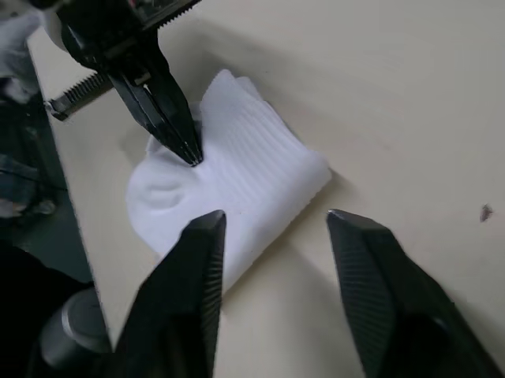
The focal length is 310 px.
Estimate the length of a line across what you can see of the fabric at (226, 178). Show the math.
True size ≈ 9.1 cm
Edge pixels: (153, 249), (283, 123)
Size in pixels = √((283 - 153)² + (249 - 123)²) = 181 px
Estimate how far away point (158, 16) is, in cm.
16.6
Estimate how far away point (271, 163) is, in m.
0.138
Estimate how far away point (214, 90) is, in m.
0.185
